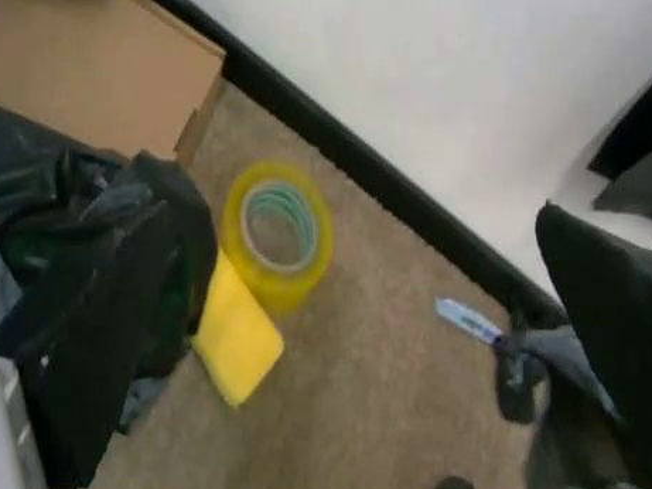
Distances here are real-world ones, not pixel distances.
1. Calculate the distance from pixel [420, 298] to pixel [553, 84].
Around 9.5 in
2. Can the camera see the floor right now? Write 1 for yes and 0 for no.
1
